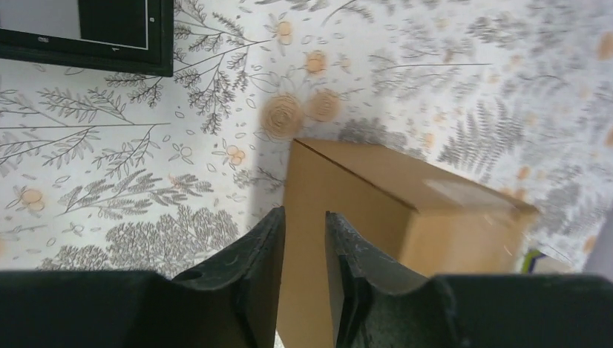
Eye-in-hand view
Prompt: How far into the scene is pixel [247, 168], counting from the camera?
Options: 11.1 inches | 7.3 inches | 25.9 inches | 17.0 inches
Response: 11.1 inches

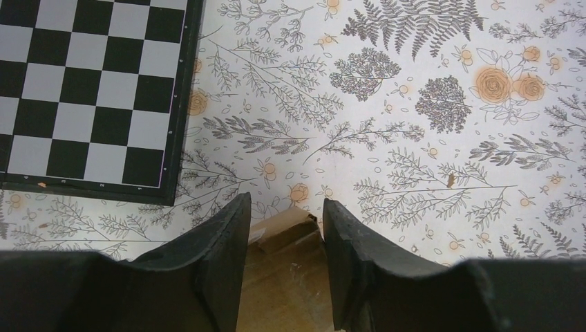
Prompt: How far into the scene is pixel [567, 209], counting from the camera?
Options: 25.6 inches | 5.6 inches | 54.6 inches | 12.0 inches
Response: 12.0 inches

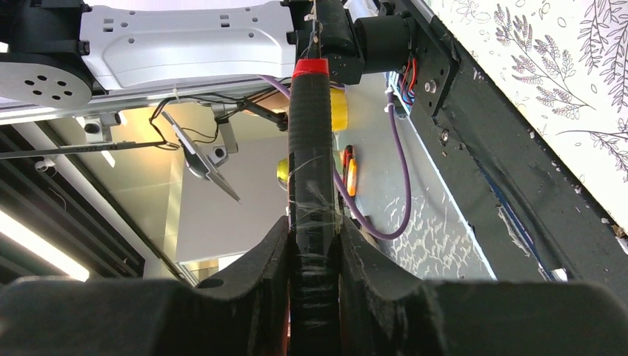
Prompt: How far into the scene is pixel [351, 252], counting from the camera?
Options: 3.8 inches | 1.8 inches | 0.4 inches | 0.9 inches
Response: 3.8 inches

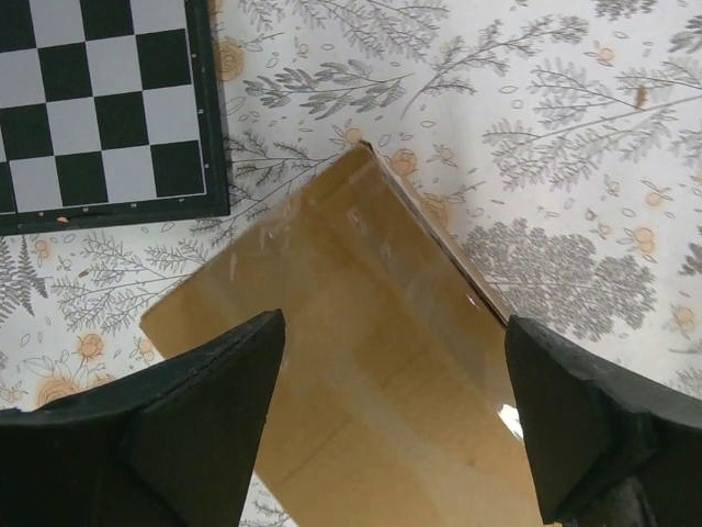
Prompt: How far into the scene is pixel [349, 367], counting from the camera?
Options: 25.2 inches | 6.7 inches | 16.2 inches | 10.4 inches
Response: 6.7 inches

